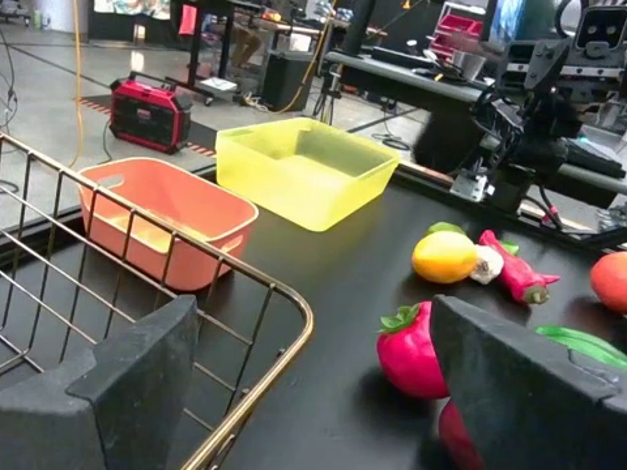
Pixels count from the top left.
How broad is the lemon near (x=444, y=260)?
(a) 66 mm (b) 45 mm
(a) 66 mm
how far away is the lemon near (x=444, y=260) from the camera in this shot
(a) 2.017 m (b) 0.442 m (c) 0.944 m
(b) 0.442 m
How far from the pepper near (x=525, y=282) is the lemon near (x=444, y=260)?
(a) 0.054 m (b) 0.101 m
(b) 0.101 m
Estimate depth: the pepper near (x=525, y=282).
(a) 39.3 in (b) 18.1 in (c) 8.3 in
(b) 18.1 in
